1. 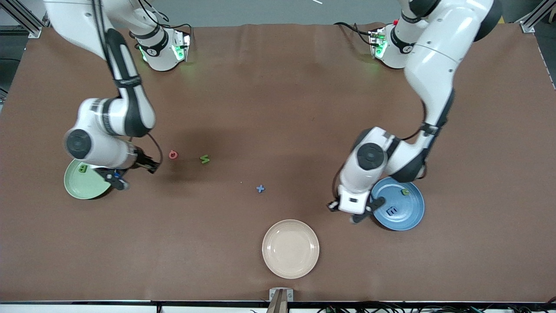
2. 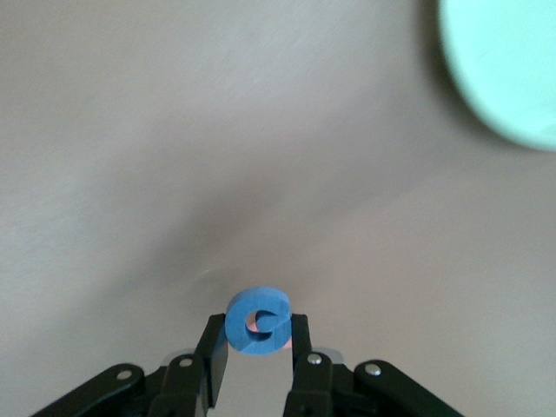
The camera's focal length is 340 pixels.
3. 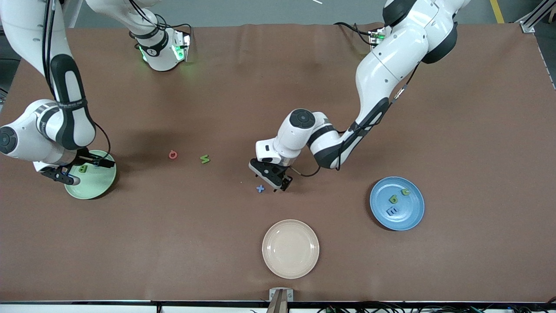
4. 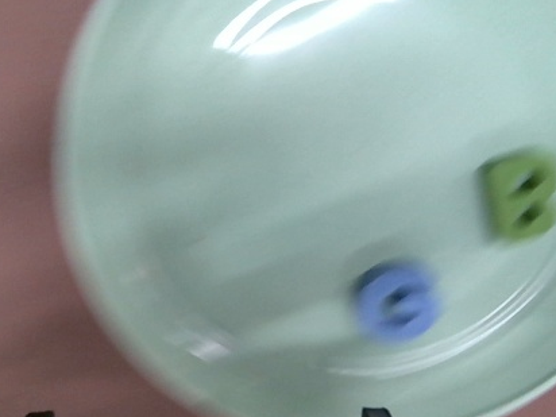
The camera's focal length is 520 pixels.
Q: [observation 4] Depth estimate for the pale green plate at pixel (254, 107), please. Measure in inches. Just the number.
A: 7.0
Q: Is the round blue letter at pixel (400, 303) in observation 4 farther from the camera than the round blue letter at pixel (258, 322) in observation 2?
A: Yes.
